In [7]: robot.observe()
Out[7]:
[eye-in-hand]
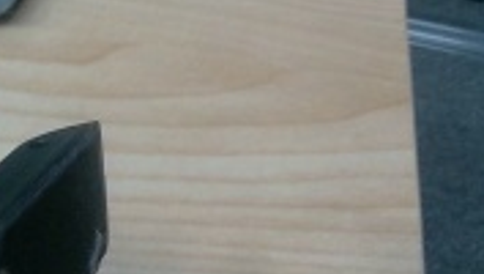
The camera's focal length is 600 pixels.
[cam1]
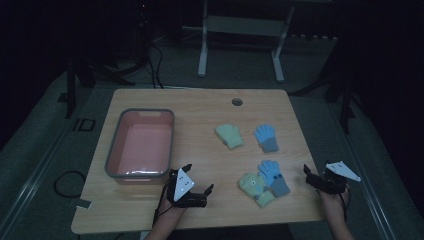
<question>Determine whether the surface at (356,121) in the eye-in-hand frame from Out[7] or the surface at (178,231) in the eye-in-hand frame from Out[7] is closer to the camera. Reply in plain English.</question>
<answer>Comparing the surface at (356,121) in the eye-in-hand frame from Out[7] and the surface at (178,231) in the eye-in-hand frame from Out[7], the smaller distance from the camera belongs to the surface at (178,231) in the eye-in-hand frame from Out[7].</answer>
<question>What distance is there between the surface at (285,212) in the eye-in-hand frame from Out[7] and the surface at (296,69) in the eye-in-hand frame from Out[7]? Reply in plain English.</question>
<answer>Taking depth into account, the surface at (285,212) in the eye-in-hand frame from Out[7] and the surface at (296,69) in the eye-in-hand frame from Out[7] are 57 millimeters apart.</answer>
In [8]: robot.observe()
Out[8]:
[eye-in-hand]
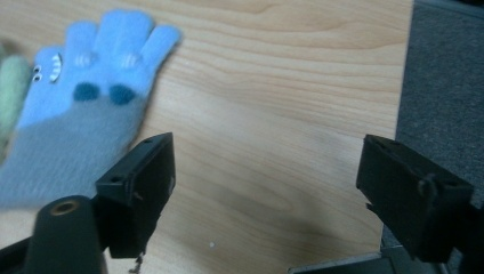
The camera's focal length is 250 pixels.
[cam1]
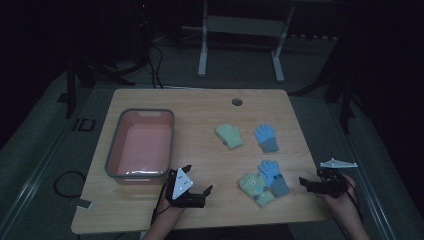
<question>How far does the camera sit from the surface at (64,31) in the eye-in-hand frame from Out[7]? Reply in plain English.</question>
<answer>The depth of the surface at (64,31) in the eye-in-hand frame from Out[7] is 195 millimeters.</answer>
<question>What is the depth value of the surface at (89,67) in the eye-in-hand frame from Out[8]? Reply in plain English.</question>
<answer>The surface at (89,67) in the eye-in-hand frame from Out[8] lies at roughly 149 millimeters from the camera.</answer>
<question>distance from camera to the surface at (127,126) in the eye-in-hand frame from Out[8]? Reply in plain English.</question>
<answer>The surface at (127,126) in the eye-in-hand frame from Out[8] lies at roughly 133 millimeters from the camera.</answer>
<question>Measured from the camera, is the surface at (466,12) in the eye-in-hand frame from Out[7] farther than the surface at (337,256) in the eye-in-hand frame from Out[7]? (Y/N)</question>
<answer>Y.</answer>
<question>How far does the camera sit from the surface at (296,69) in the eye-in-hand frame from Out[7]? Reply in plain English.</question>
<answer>The camera sees the surface at (296,69) in the eye-in-hand frame from Out[7] at a depth of 189 millimeters.</answer>
